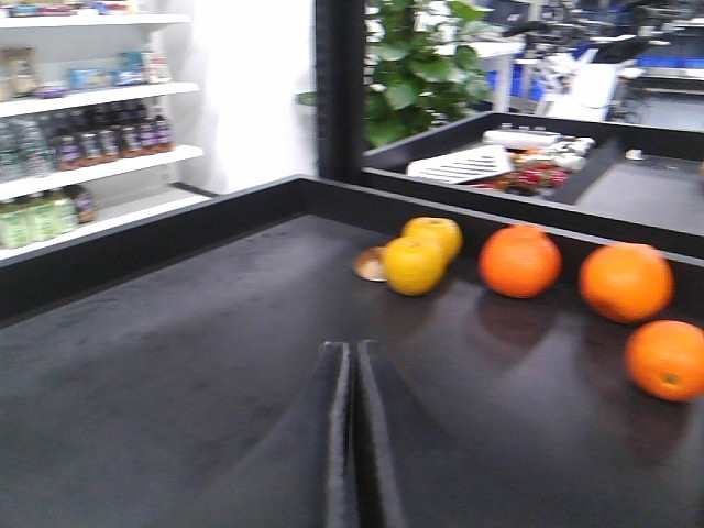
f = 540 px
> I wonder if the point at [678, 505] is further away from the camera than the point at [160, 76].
no
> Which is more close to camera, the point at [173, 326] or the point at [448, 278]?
the point at [173, 326]
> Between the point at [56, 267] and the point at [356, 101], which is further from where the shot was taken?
the point at [356, 101]
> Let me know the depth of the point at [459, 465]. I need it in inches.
roughly 2.9 inches
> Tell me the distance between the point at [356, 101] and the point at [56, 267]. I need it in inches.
roughly 22.3 inches
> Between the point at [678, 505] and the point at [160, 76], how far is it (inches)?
roughly 105.6 inches
